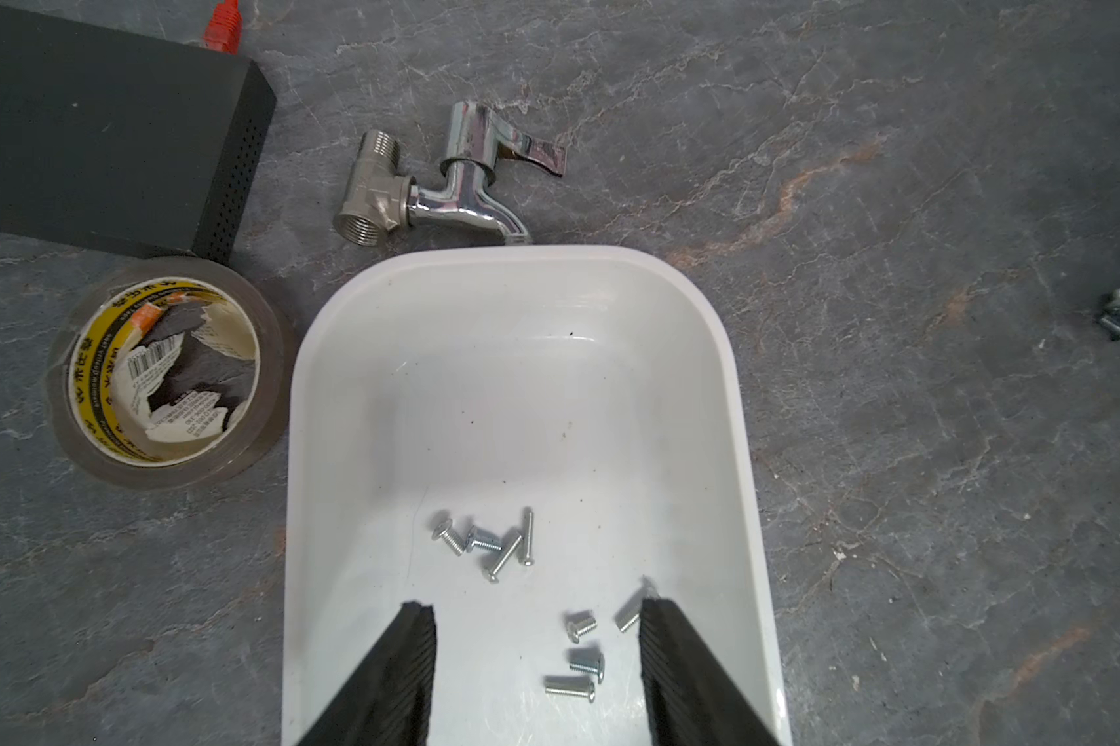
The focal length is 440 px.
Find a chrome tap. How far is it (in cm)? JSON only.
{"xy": [464, 198], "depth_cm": 22.0}
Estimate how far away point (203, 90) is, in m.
0.213
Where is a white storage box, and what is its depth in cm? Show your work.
Location: (740, 436)
Endpoints: (287, 515), (758, 515)
Size in pixels = 758 - 287 = 471 px
True size ≈ 16.3 cm
Depth = focal length × true size / size in pixels = 440 × 16.3 / 471 = 15.2 cm
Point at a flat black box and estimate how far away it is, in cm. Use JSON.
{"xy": [67, 123], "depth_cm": 20.6}
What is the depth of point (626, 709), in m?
0.200
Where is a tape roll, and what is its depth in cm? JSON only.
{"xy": [168, 380], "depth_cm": 21.2}
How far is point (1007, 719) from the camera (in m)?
0.214
